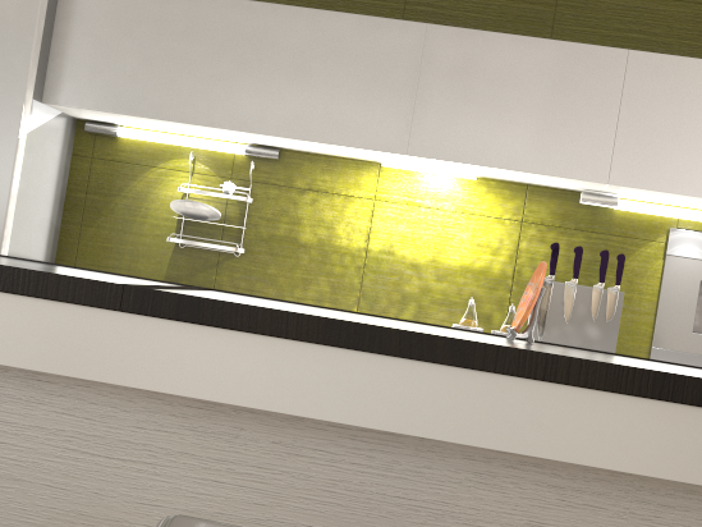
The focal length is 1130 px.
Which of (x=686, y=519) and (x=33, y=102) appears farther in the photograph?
(x=33, y=102)

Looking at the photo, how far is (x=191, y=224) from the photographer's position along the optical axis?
4.07m

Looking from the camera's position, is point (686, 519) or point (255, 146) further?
point (255, 146)

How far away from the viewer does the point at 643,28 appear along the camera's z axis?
3.90 m

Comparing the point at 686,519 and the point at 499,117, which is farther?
the point at 499,117

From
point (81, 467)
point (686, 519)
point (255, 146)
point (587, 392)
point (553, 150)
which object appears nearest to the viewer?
point (587, 392)

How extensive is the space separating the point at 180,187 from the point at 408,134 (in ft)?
2.85

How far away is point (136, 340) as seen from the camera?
7.26 ft

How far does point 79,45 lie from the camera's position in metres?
3.79

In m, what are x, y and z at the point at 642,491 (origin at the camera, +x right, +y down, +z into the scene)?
(0.59, 0.46, 2.29)

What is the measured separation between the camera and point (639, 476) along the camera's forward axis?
229 cm

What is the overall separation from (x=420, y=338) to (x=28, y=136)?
6.79 ft

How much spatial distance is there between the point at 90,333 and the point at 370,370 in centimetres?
56

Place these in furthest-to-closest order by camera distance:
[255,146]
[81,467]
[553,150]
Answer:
[255,146] > [553,150] > [81,467]

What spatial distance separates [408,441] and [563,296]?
1.55m

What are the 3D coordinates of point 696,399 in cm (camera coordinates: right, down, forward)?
(63, 25, 208)

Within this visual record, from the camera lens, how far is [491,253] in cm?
394

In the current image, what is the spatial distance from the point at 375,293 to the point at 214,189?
69 centimetres

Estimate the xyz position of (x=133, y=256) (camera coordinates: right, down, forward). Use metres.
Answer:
(-0.78, -0.03, 4.09)

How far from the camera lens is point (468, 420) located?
2.13 meters

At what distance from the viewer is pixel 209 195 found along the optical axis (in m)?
3.98

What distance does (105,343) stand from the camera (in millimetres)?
2220

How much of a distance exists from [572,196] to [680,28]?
68 cm
